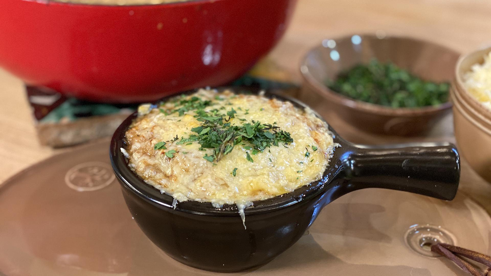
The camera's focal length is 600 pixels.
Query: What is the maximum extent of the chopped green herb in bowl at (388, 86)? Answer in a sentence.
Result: Lengthwise, the chopped green herb in bowl at (388, 86) comes in at around 10.1 centimeters.
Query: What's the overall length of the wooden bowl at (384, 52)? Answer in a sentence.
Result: The actual length of the wooden bowl at (384, 52) is close to 12.6 centimeters.
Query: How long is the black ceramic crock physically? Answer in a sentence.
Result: The length of the black ceramic crock is about 16.6 centimeters.
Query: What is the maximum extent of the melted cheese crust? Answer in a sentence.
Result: Taking its longest dimension, the melted cheese crust measures about 10.8 centimeters.
